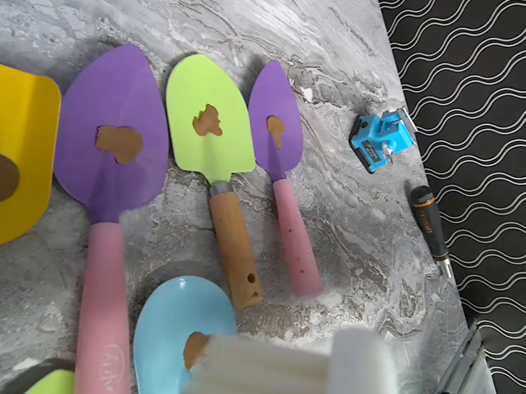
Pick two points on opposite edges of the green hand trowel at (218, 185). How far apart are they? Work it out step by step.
True span: about 19.5 cm
Edges: (198, 54), (237, 308)
Span in pixels = sqrt((237 - 198)^2 + (308 - 54)^2) = 257 px
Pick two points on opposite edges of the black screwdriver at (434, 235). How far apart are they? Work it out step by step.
True span: about 17.1 cm
Edges: (416, 187), (451, 280)
Span in pixels = sqrt((451 - 416)^2 + (280 - 187)^2) = 99 px
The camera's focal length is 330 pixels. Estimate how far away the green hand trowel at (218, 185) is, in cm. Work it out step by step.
Distance from the camera = focal length * true span / span in pixels = 330 * 19.5 / 257 = 25.0 cm
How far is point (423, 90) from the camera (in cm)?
62.9
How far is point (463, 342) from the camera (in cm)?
56.9
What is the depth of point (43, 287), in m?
0.177
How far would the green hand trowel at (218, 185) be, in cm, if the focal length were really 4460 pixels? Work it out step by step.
Distance from the camera = focal length * true span / span in pixels = 4460 * 19.5 / 257 = 338.4 cm
